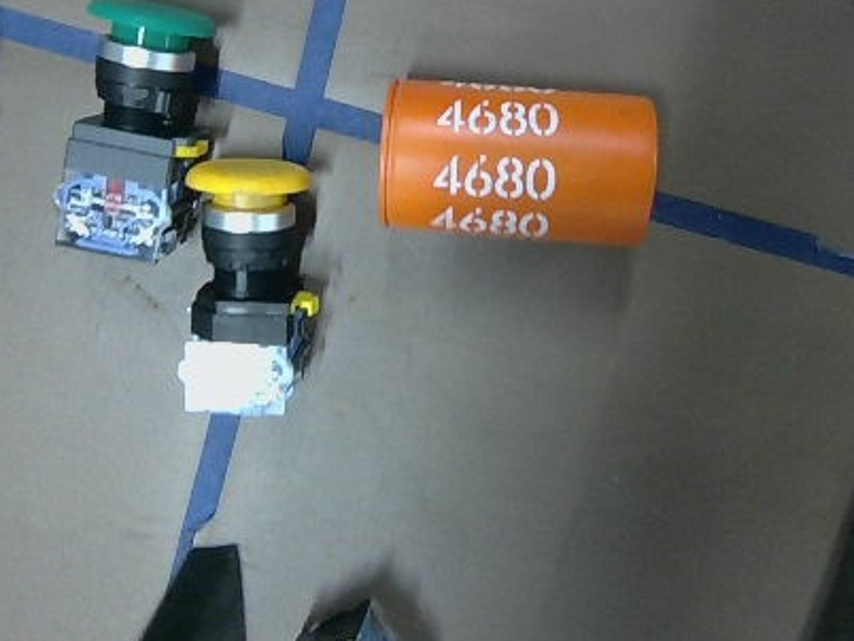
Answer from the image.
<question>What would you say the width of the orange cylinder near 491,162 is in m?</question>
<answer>0.044</answer>
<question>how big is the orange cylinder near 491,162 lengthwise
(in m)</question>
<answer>0.079</answer>
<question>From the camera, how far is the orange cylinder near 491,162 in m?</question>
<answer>0.282</answer>
